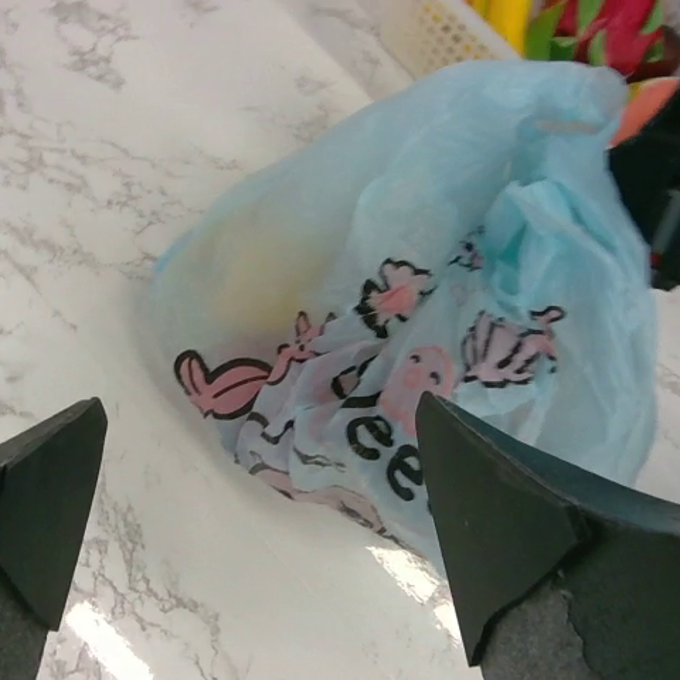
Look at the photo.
1. Suppose a half-photo thumbnail must exclude the part of the plastic bag at (449, 248). Which half, left or right, should it show?
[A] right [B] left
[B]
2. Would rotating the camera to the left push the plastic bag at (449, 248) further from the centre of view?
[A] yes [B] no
[A]
